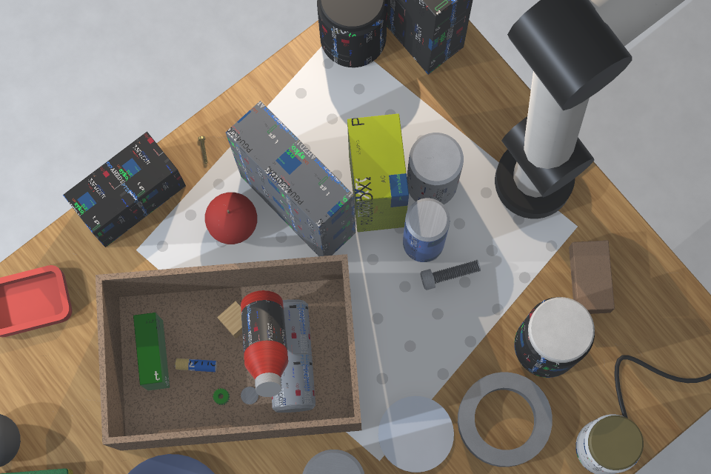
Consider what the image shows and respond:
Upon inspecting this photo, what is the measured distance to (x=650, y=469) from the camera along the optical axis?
95.87 inches

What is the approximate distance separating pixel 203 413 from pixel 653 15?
2.558ft

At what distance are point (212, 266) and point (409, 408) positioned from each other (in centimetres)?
30.7

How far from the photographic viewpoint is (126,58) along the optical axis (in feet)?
8.56

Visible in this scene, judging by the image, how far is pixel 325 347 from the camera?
1718 millimetres

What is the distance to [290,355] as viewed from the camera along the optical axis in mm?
1663

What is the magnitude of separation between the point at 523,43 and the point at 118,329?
73.3 centimetres

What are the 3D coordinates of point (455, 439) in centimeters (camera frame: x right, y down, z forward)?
(12.5, 25.1, 169.6)

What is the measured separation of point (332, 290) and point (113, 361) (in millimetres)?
288

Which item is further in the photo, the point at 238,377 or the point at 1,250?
the point at 1,250

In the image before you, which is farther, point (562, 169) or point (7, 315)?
point (7, 315)

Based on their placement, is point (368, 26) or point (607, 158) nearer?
point (368, 26)

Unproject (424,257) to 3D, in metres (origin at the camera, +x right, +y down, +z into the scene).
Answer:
(0.087, 0.025, 1.708)

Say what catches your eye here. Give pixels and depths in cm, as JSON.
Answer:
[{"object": "box", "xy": [378, 172], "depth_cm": 159.5}]

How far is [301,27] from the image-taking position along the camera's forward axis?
103.08 inches

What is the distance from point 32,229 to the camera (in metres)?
2.54

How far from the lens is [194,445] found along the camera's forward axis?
169.7cm

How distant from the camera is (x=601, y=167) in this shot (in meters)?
2.55
